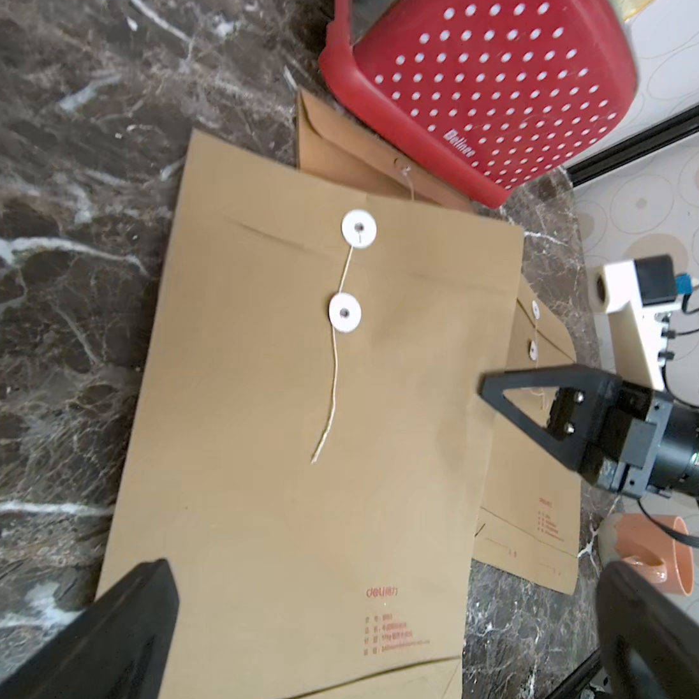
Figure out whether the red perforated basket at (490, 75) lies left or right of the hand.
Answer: right
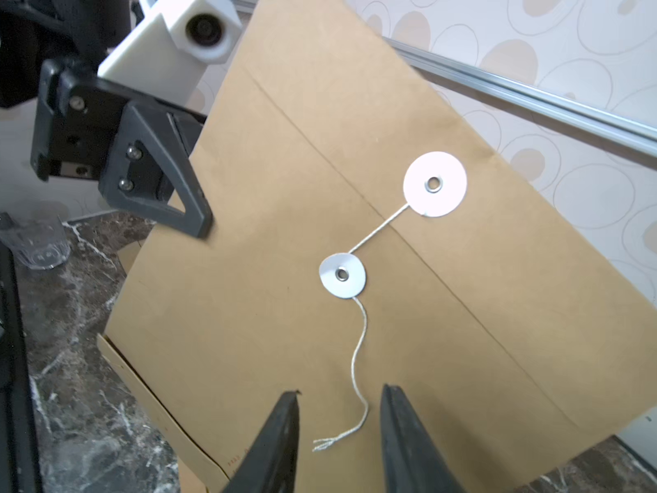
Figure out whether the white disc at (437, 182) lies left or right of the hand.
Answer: right
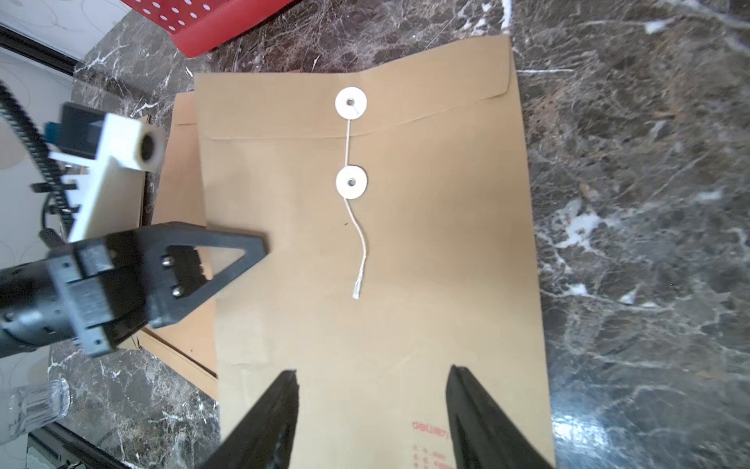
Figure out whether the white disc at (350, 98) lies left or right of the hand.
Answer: left
